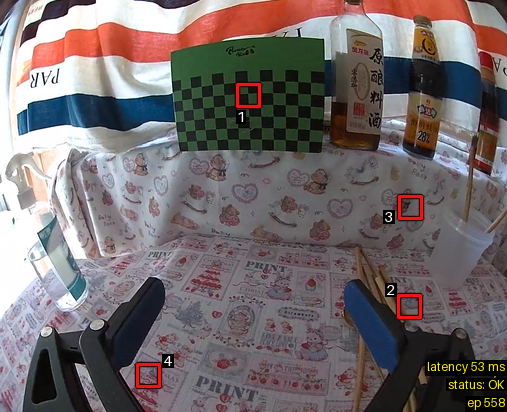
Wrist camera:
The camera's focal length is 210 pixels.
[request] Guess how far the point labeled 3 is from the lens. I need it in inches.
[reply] 10 inches
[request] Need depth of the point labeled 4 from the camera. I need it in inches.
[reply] 5 inches
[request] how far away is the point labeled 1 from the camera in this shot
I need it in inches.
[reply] 8 inches
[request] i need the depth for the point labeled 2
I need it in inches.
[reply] 7 inches
